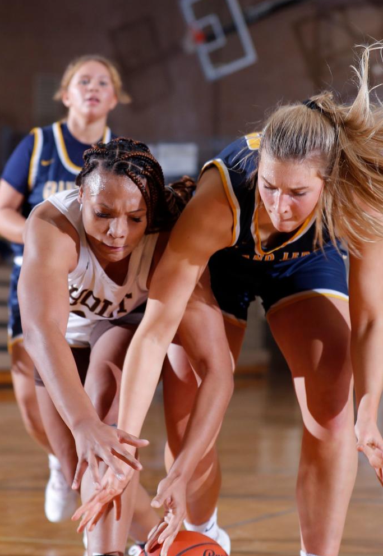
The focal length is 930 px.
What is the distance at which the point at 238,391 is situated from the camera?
1284cm

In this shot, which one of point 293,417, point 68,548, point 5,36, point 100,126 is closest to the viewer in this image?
point 68,548

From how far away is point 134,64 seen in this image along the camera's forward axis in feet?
60.0

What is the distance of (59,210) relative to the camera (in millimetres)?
2461

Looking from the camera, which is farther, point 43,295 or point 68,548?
point 68,548

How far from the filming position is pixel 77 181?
8.30 feet

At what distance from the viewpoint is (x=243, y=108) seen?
18135 mm

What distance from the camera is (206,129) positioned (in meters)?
18.3

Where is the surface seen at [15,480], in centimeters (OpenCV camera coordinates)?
(-96, 111, 509)

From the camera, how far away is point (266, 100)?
17969mm

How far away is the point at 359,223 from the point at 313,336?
35 cm

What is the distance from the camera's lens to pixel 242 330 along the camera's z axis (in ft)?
9.67

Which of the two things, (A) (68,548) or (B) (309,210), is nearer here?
(B) (309,210)

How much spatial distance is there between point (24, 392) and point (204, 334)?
1.88 metres

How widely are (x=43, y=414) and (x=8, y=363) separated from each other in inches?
406

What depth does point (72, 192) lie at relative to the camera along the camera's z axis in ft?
8.44

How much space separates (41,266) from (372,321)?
0.85 meters

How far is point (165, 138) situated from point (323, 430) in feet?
52.8

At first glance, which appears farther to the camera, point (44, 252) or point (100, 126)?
point (100, 126)

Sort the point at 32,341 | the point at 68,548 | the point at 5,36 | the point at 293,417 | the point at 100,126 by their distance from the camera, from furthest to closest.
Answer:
the point at 5,36 > the point at 293,417 > the point at 100,126 > the point at 68,548 > the point at 32,341

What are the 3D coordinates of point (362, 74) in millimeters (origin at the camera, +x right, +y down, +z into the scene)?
(433, -513, 2363)

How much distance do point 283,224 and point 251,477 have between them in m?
3.19

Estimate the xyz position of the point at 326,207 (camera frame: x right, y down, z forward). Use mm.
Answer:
(339, -176, 2335)
